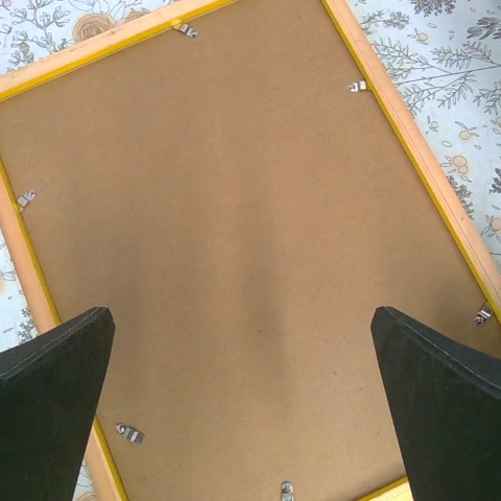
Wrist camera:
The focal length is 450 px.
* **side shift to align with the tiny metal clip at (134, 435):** 9 centimetres left
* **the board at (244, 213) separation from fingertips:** 22 centimetres
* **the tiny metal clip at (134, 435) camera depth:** 34 centimetres
